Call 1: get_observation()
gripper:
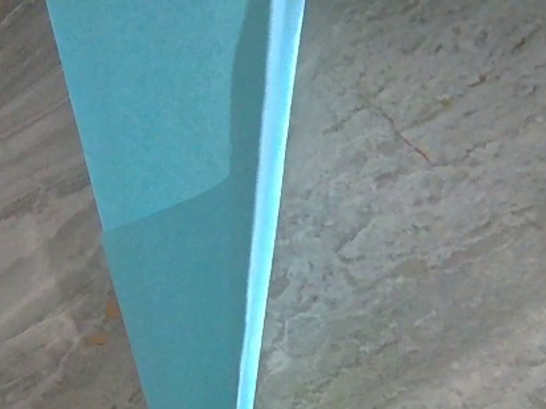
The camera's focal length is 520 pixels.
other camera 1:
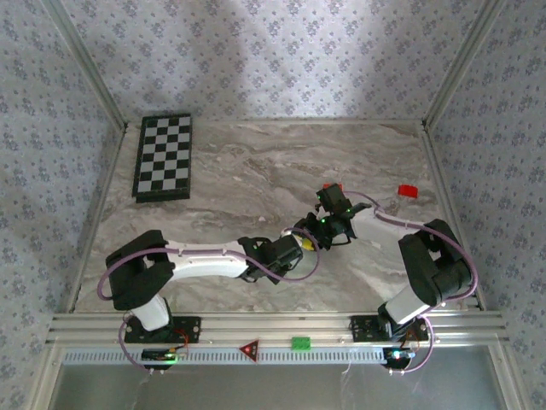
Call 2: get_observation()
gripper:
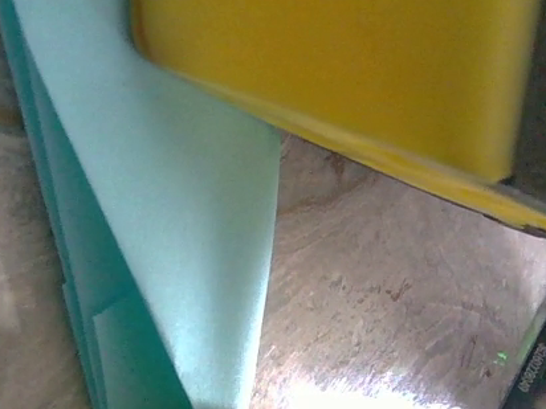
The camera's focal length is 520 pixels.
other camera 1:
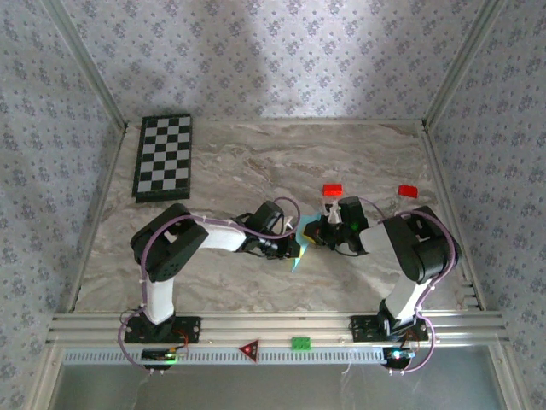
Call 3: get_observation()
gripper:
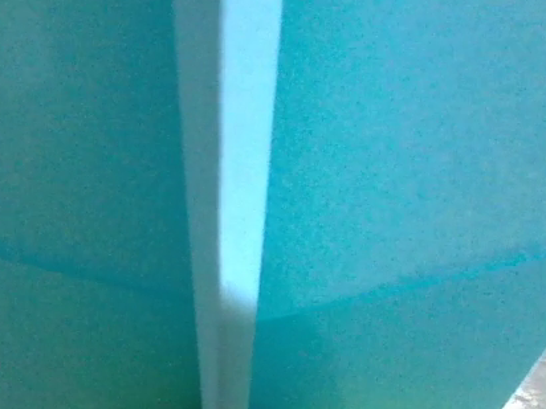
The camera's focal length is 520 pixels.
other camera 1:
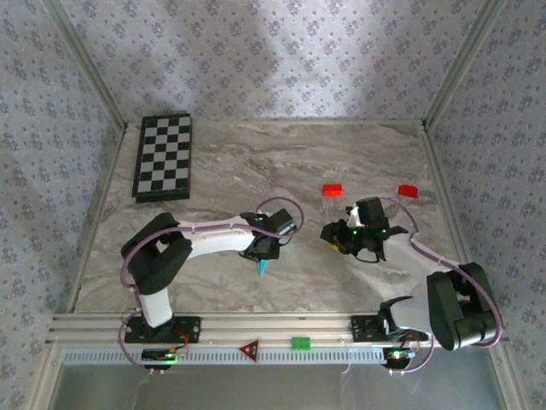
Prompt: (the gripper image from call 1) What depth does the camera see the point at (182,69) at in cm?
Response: 11.0

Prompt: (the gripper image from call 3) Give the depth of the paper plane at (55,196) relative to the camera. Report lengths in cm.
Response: 8.0

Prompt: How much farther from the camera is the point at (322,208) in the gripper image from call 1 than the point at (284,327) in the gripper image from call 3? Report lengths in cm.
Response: 3.0

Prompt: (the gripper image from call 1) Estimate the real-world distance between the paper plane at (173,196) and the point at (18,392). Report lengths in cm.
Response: 5.9

